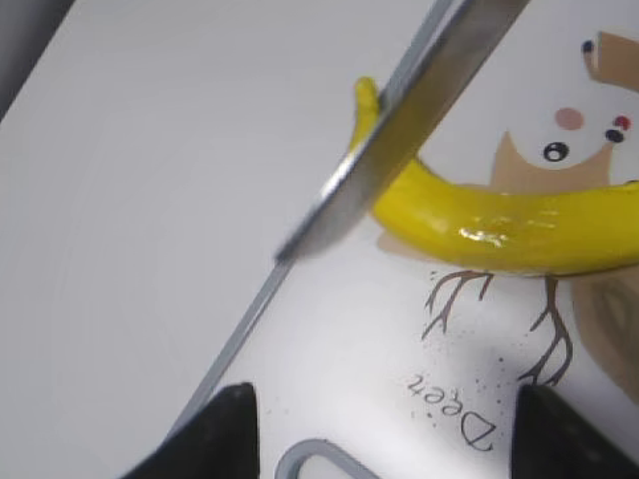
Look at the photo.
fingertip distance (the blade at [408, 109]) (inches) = 9.0
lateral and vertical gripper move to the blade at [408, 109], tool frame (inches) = right: 0.6, up: 1.2
